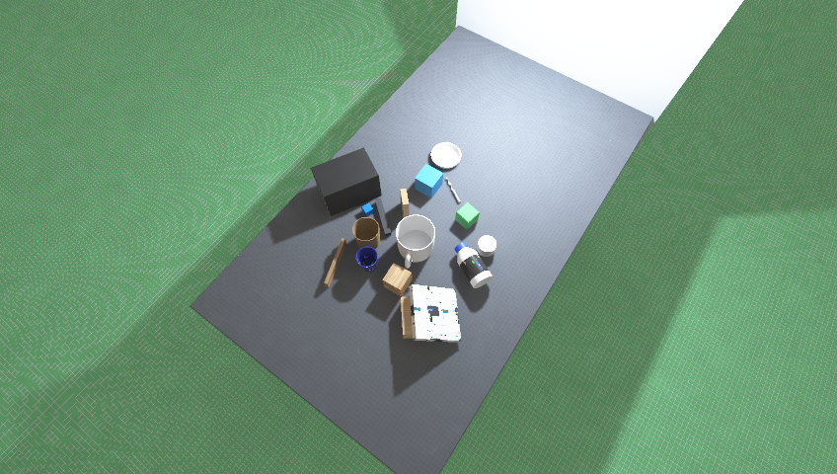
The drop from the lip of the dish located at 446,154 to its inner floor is 1.3 centimeters.
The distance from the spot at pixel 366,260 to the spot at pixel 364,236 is 6.1 centimeters.
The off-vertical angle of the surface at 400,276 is 90°.
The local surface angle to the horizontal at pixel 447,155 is 0°.
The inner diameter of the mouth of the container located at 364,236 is 5.8 centimeters.
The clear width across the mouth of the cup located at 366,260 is 4.6 centimeters.
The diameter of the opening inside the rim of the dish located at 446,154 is 7.0 centimeters.
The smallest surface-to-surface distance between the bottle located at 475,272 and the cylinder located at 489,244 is 1.2 centimeters.
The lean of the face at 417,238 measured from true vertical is 90°.
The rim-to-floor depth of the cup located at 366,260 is 5.0 centimeters.
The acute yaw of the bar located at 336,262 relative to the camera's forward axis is 16°.
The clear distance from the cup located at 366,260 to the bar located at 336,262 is 5.0 centimeters.
